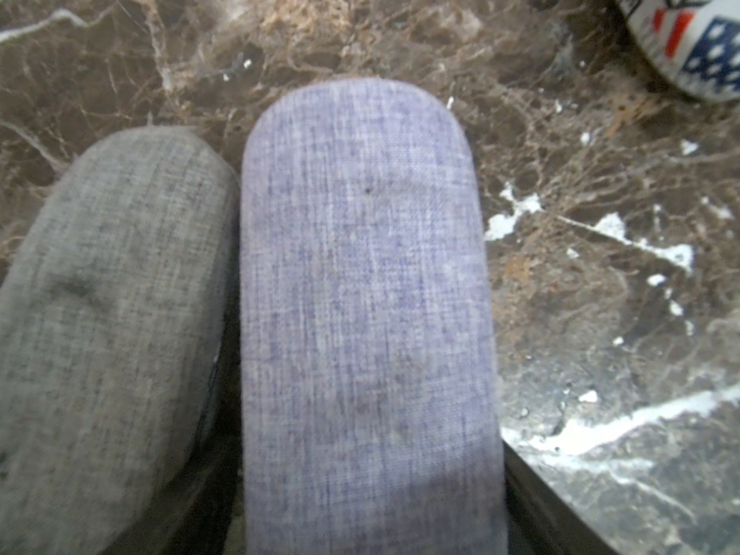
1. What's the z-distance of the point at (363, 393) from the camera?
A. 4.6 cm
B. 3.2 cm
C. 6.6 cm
C
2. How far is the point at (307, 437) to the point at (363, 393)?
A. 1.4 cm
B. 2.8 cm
A
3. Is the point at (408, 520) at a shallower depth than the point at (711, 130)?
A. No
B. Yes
B
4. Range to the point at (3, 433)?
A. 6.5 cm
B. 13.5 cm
A
